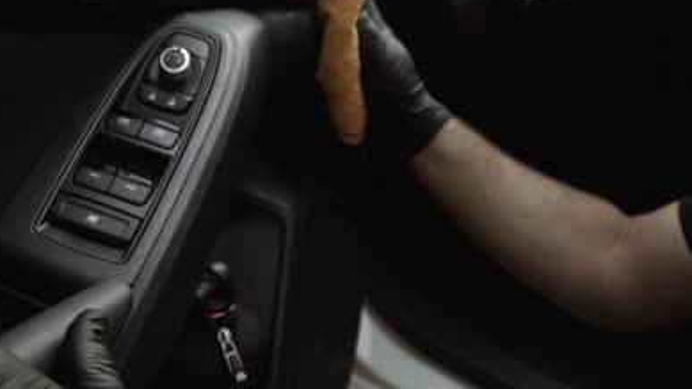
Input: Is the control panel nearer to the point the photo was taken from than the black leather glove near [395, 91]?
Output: yes
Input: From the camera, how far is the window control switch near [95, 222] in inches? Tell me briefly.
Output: Depth: 38.1 inches.
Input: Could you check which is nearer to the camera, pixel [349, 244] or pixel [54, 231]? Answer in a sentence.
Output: The nearer one is pixel [54, 231].
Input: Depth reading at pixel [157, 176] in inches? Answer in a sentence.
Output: It's 39.1 inches away.
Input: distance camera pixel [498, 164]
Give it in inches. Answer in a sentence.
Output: It's 48.4 inches away.
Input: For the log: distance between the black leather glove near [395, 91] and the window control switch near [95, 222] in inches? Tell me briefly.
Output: ~13.3 inches
